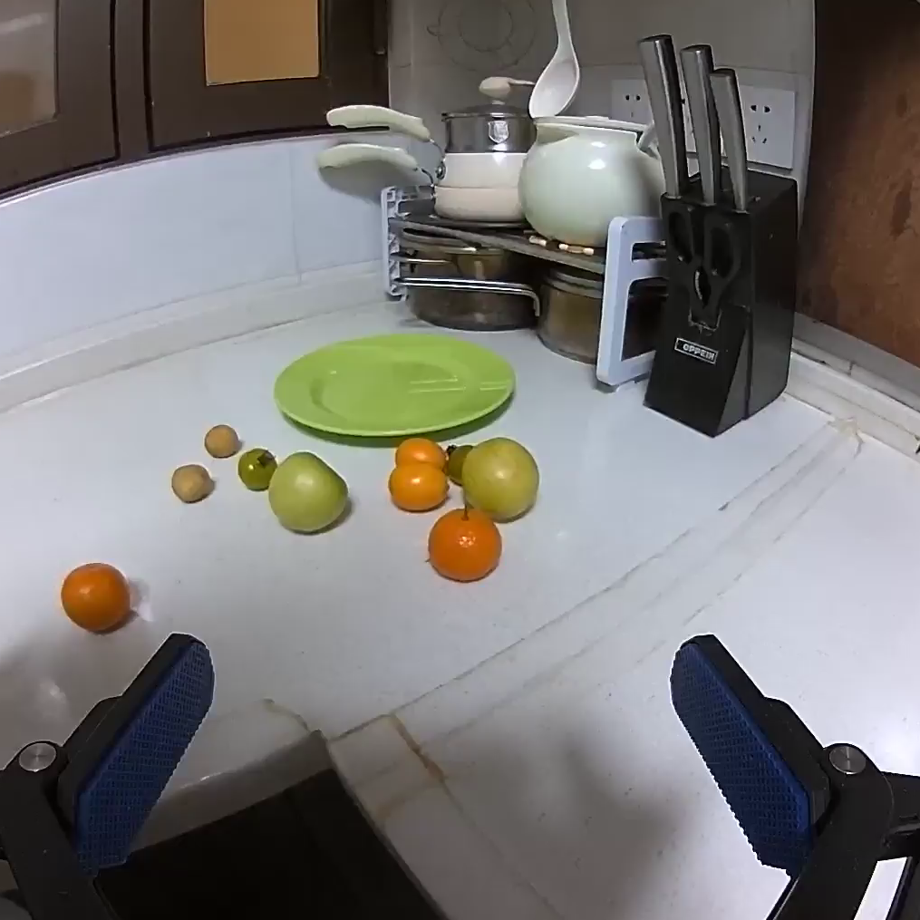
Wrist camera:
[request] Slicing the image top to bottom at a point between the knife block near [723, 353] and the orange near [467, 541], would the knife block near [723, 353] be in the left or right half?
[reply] right
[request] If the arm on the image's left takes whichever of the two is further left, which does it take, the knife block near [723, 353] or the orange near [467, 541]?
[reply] the orange
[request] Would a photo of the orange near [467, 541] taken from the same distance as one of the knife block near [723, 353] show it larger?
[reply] no
